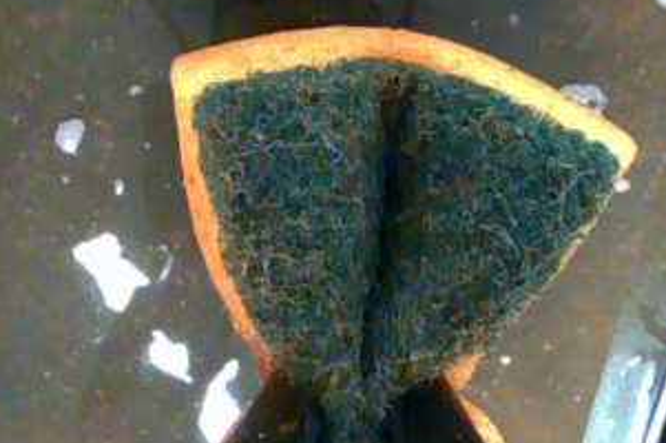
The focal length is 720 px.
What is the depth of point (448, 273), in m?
0.079
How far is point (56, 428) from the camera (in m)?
0.154
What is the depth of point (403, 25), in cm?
14.5
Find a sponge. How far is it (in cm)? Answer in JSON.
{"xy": [403, 171], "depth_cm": 8.4}
